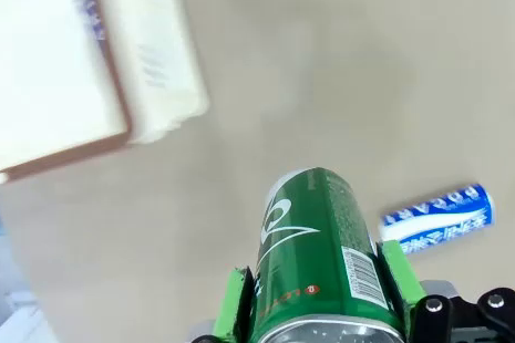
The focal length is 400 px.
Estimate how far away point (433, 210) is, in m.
0.45
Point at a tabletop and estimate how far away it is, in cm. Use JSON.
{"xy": [384, 41], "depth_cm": 42.9}
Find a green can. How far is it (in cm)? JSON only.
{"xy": [311, 260], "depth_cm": 11.9}
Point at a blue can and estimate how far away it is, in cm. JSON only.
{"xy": [435, 214], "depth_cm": 44.4}
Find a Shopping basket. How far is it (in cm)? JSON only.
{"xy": [40, 41], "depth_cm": 42.5}
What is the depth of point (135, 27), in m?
0.39
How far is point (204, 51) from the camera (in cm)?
43.3
